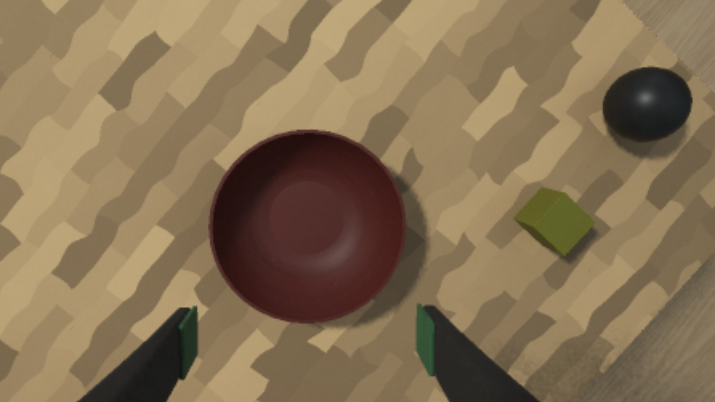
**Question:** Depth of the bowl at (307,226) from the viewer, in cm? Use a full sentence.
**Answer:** The bowl at (307,226) lies at roughly 45.8 cm from the camera.

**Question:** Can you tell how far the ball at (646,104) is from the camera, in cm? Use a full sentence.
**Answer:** The ball at (646,104) has a depth from the camera of 42.3 cm.

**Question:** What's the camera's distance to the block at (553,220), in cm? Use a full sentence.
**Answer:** The distance from the camera to the block at (553,220) is 44.9 cm.

